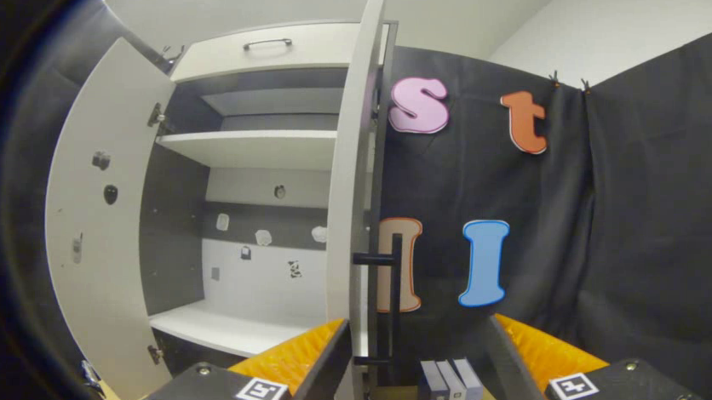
The spot at (330, 335) sits 13 centimeters from the camera.
As the crow flies, the spot at (297, 148) to the spot at (370, 320) is 40 centimeters.
Relative to the camera, the spot at (370, 320) sits at a depth of 40 centimeters.
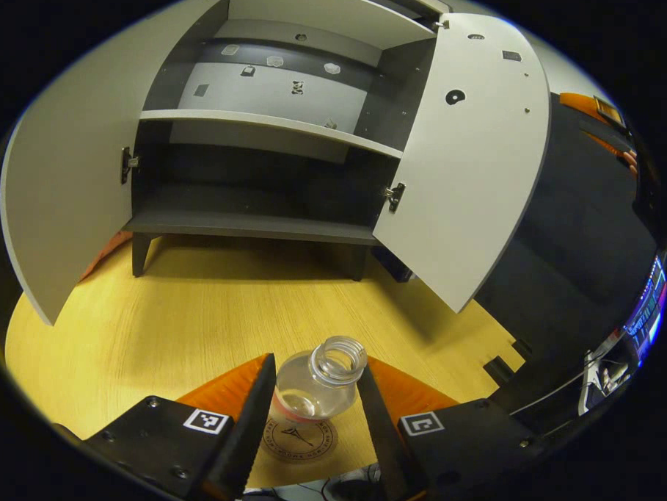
The spot at (247, 163) sits 54 centimeters from the camera.
As the crow flies, the spot at (442, 128) to the spot at (415, 262) is 27 centimeters.
Relative to the camera, the spot at (221, 395) sits at a depth of 8 centimeters.
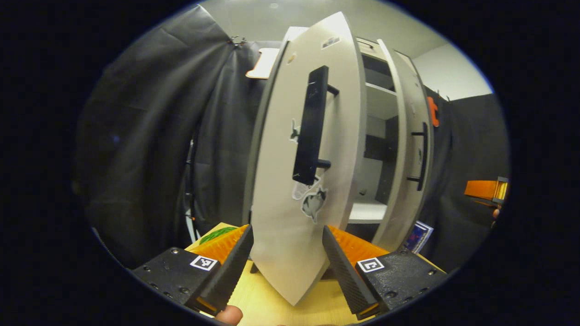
The spot at (231, 86) sits 66 centimeters from the camera.
As the crow flies, the spot at (231, 86) to the spot at (232, 212) is 78 centimeters.
Relative to the camera, the spot at (302, 177) sits at a depth of 13 centimeters.
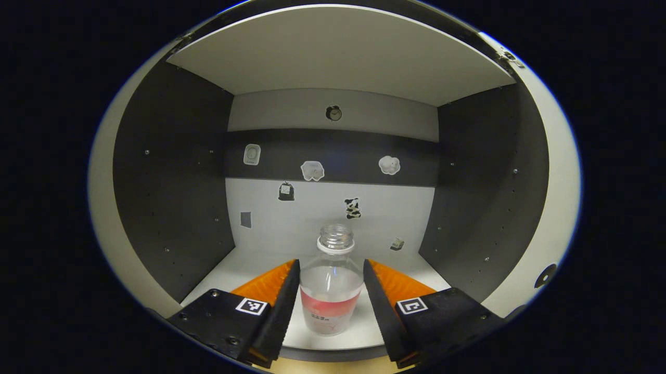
The spot at (439, 171) sits 31 centimeters from the camera.
As the crow flies, the spot at (201, 225) to the spot at (406, 163) is 43 centimeters.
Relative to the camera, the spot at (283, 215) sits at a depth of 33 centimeters.
